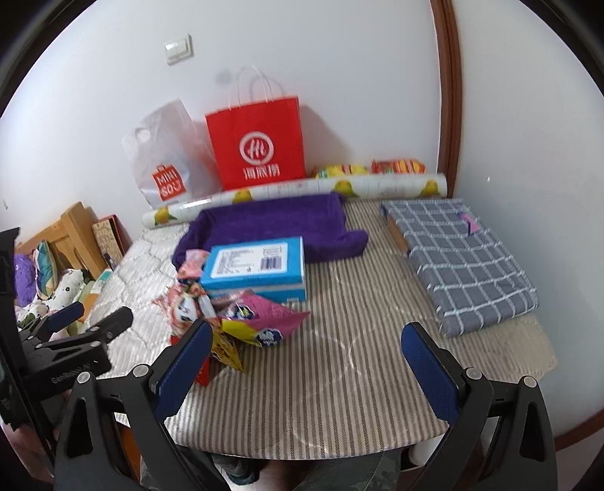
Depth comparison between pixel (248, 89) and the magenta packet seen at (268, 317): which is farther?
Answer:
pixel (248, 89)
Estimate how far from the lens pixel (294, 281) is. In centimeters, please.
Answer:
31.7 cm
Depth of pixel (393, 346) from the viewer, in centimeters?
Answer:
27.2 cm
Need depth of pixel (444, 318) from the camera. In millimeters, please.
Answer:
265 mm
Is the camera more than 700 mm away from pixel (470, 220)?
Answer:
no
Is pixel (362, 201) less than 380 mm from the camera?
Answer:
no
